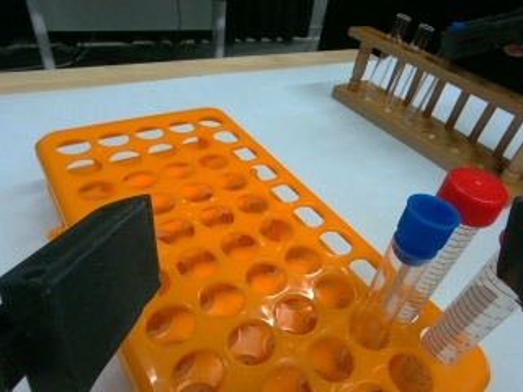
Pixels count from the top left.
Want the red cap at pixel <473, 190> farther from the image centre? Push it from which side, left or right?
left

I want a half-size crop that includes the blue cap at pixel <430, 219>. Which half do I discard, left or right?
left

